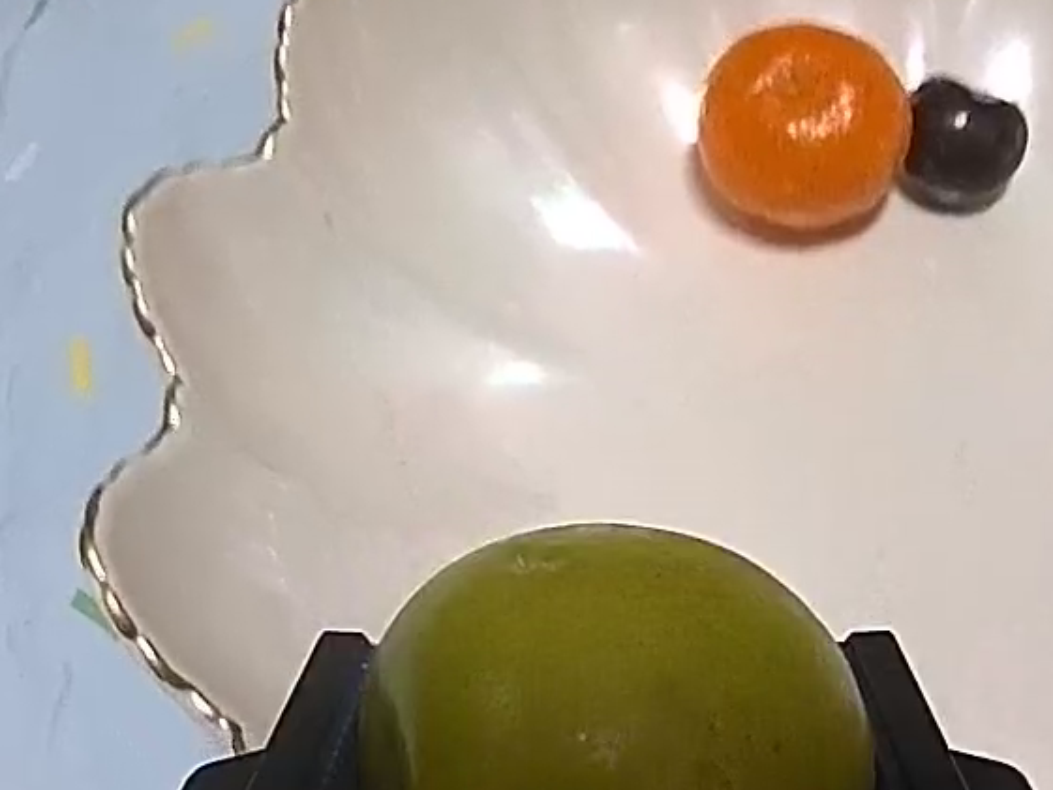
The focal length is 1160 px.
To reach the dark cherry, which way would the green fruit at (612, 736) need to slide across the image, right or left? Right.
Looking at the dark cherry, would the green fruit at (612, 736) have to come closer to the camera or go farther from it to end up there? Farther.
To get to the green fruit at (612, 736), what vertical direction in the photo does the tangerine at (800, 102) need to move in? Down.
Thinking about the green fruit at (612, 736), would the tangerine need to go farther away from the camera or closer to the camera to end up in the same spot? Closer.
